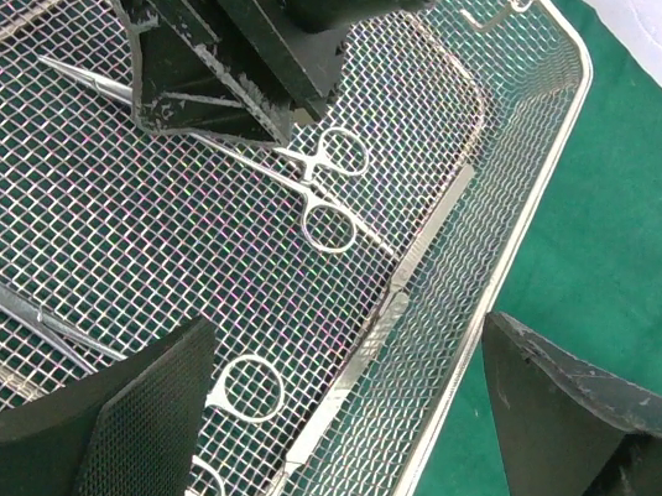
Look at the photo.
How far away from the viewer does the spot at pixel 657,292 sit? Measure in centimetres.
Roughly 40.8 centimetres.
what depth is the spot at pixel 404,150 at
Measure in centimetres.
Roughly 31.6 centimetres.
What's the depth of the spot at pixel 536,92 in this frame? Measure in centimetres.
Roughly 34.9 centimetres.
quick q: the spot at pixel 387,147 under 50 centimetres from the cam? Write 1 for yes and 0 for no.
1
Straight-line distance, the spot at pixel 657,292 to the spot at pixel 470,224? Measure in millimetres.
Roughly 212 millimetres.
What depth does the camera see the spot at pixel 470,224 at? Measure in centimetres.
Roughly 30.3 centimetres.
